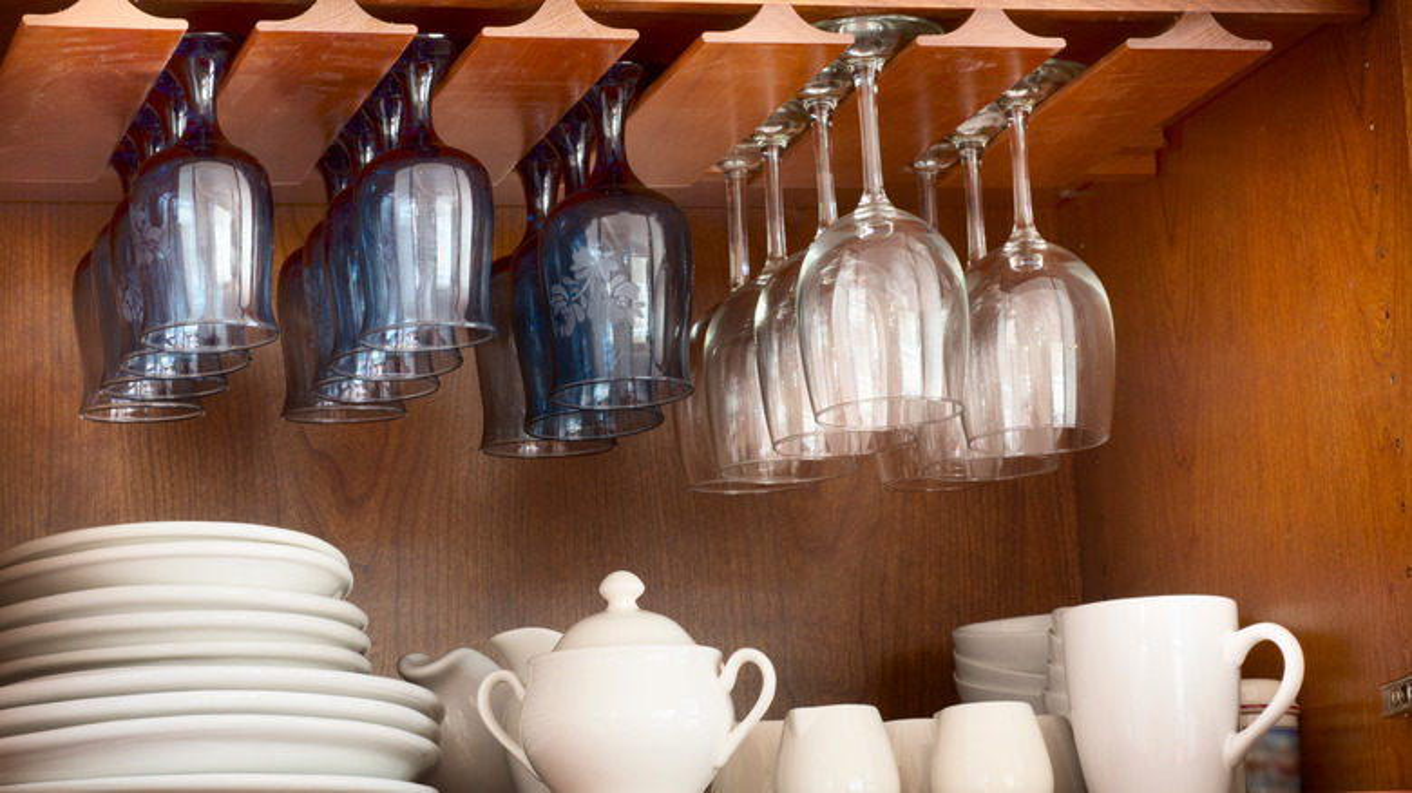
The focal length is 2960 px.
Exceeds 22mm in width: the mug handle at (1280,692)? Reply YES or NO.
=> YES
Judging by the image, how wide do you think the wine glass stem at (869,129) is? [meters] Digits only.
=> 0.008
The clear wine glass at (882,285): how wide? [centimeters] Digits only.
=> 7.5
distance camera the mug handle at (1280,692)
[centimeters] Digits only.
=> 138.2
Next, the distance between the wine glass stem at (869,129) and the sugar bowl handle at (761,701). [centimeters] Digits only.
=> 27.9
